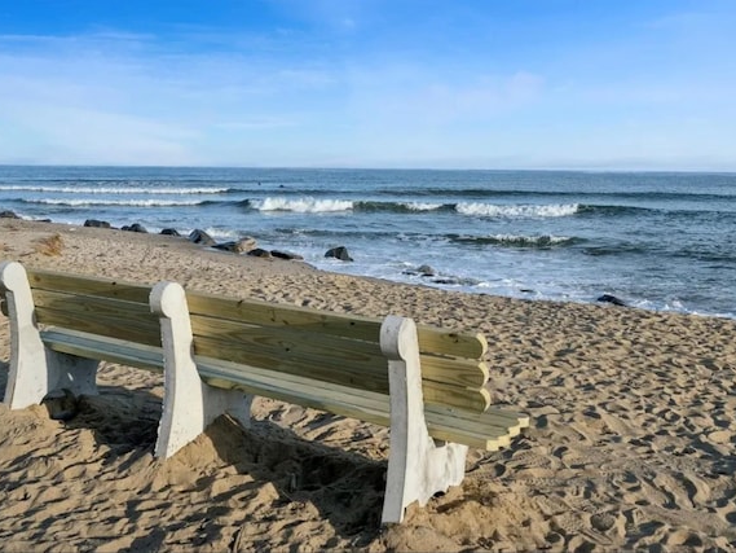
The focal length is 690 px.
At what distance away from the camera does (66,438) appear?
4.15 metres

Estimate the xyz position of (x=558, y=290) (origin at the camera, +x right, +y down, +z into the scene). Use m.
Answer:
(3.55, 0.27, 12.90)

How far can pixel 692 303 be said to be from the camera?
1191 cm

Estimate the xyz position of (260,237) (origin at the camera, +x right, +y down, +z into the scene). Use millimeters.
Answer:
(-3572, -1291, 22943)

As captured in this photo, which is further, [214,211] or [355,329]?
[214,211]

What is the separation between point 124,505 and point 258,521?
0.72 metres

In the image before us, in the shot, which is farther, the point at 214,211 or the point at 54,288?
the point at 214,211

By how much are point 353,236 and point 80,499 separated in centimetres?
2037

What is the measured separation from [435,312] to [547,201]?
34220mm

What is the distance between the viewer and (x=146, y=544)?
3.09 meters

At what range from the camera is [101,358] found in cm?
414

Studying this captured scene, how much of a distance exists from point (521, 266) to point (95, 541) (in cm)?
1446

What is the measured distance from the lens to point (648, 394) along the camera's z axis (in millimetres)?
5866

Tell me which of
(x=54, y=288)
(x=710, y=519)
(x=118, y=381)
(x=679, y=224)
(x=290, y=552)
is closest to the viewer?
(x=290, y=552)

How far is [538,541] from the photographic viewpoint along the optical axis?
122 inches

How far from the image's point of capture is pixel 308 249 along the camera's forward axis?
1973cm

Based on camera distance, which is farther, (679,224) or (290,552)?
(679,224)

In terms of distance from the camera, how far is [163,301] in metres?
3.50

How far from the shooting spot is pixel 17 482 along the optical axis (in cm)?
368

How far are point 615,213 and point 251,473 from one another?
3248cm

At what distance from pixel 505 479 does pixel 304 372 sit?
144cm

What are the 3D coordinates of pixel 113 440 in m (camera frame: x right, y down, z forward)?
(-1.53, 0.99, 4.15)

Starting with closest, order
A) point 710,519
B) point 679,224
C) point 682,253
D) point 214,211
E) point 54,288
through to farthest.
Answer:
point 710,519 < point 54,288 < point 682,253 < point 679,224 < point 214,211
